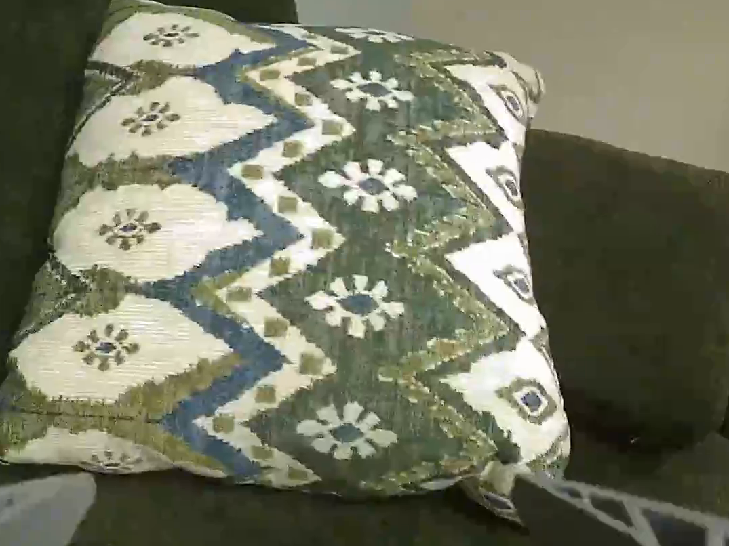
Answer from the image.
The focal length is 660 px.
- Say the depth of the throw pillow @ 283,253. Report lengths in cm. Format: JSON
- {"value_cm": 41.7}
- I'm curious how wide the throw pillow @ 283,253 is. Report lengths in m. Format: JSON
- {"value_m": 0.341}
